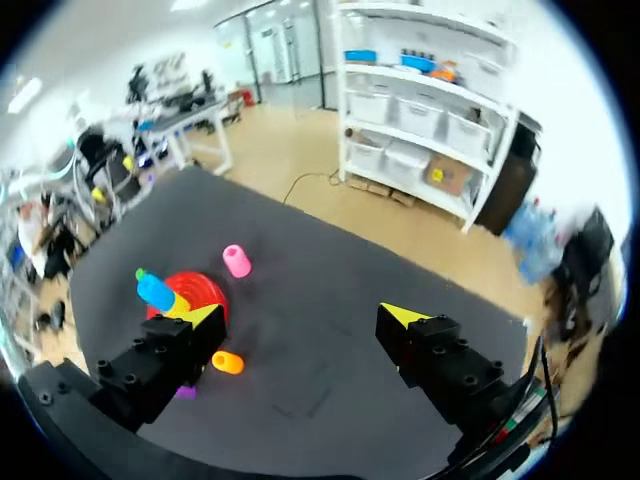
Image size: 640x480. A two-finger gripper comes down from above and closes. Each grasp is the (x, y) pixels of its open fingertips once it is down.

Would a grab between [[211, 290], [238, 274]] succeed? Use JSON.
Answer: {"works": false, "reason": "misses"}

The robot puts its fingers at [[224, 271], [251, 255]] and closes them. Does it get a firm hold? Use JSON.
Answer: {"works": true}

